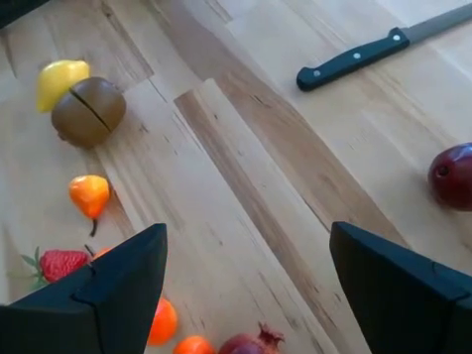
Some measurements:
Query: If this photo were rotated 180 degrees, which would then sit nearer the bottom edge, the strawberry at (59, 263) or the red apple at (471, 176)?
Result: the red apple
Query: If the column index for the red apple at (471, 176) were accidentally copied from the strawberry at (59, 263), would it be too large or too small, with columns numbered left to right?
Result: too small
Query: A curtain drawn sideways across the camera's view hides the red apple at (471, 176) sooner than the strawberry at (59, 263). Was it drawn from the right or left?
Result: right
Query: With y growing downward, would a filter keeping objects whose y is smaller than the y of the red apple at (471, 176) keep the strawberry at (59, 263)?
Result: no
